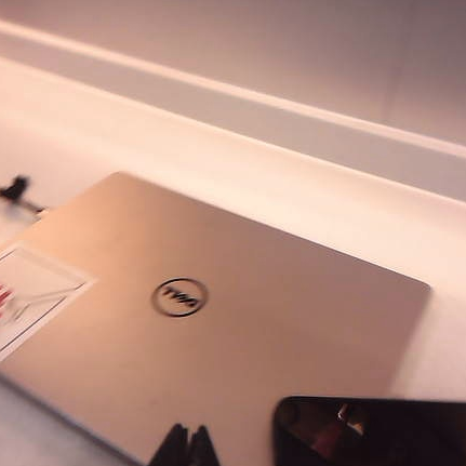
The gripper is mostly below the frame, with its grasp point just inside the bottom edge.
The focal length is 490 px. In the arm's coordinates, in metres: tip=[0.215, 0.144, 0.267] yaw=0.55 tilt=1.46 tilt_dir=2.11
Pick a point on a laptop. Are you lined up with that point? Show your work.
Laptop: pixel (146, 310)
Going straight down, the gripper lands: below the picture
Offset right in the picture ~ -0.053 m
Offset up in the picture ~ 0.201 m
Picture right, in the arm's axes = (cos(yaw), sin(yaw)) = (cos(0.55), sin(0.55)) = (0.853, 0.523)
Picture up, in the arm's axes = (-sin(yaw), cos(yaw)) = (-0.523, 0.853)
Move = offset right * picture right + offset up * picture up = -0.053 * (0.853, 0.523) + 0.201 * (-0.523, 0.853) = (-0.150, 0.144) m
New position = tip + move = (0.215, 0.144) + (-0.150, 0.144) = (0.065, 0.288) m
Length of the move = sqrt((-0.150)**2 + 0.144**2) = 0.208 m
Lined up (within 0.02 m)? 0.208 >= 0.02, so no
